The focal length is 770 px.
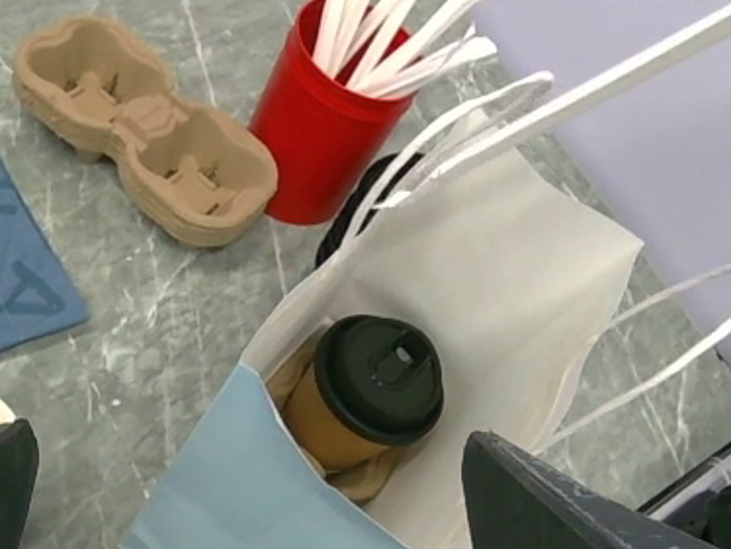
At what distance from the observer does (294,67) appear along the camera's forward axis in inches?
22.30

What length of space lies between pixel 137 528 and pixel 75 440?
0.331ft

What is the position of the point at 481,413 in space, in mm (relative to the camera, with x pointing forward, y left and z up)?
(445, -66, -80)

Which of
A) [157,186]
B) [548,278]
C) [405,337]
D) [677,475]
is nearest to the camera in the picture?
[548,278]

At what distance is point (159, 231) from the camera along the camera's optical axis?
23.75 inches

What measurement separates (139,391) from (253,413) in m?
0.274

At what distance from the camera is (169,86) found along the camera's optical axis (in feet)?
1.965

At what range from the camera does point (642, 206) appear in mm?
900

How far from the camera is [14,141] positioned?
58.8 cm

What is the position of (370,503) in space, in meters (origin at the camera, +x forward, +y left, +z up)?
(0.508, -0.003, -0.154)

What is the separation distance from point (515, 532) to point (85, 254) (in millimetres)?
506

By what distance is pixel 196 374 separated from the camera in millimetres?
550

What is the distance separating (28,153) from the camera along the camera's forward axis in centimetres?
58.9

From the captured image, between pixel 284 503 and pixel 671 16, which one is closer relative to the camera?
pixel 284 503

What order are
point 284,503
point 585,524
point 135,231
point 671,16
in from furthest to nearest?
1. point 671,16
2. point 135,231
3. point 284,503
4. point 585,524

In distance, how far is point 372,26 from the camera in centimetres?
61.5

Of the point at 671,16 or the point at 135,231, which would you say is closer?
the point at 135,231

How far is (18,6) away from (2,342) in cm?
33.6

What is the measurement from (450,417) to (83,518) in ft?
0.796

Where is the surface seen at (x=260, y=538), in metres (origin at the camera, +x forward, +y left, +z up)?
(0.333, 0.047, -0.119)

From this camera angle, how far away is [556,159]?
0.886 m

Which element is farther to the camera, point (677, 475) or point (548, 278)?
point (677, 475)

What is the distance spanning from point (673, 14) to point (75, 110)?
1.958ft
